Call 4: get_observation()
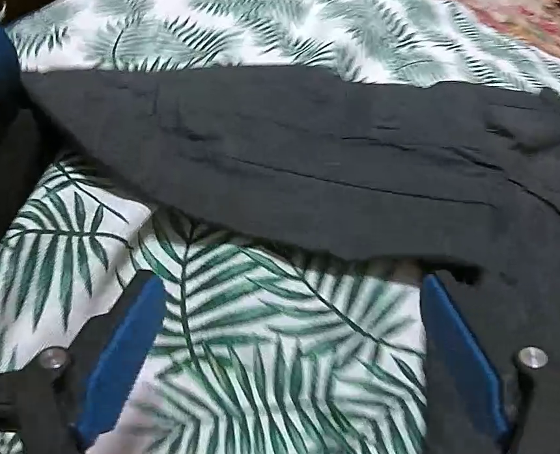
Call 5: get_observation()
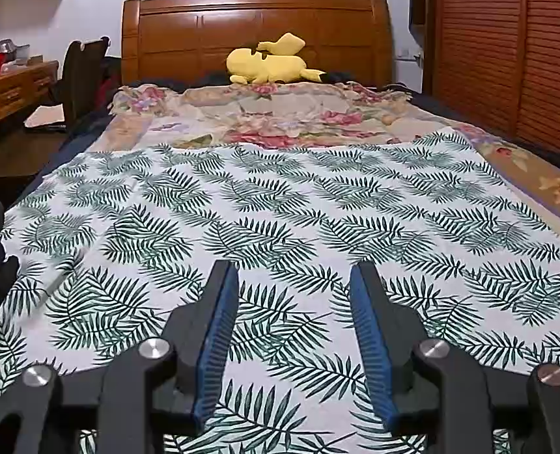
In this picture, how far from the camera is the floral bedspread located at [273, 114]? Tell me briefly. Roughly 158.1 cm from the viewpoint.
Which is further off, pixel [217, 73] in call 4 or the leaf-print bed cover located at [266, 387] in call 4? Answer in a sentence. That's pixel [217, 73] in call 4.
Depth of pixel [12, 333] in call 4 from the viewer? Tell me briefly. Depth: 13.7 cm.
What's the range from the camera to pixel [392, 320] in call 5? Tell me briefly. Estimated at 9.4 cm.
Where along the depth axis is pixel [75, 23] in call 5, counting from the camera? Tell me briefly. 180.7 cm or so.
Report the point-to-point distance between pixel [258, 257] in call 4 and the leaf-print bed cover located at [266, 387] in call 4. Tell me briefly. Around 6.7 cm.
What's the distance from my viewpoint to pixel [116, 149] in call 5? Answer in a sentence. That's 116.8 cm.
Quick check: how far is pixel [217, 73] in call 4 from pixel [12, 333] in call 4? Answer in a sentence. They're about 22.6 cm apart.
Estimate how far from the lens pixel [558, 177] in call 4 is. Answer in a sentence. Its depth is about 31.3 cm.
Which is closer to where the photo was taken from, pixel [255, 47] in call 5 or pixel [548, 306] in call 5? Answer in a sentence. Pixel [548, 306] in call 5 is closest.
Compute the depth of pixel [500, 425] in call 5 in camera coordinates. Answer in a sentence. Its depth is about 6.8 cm.
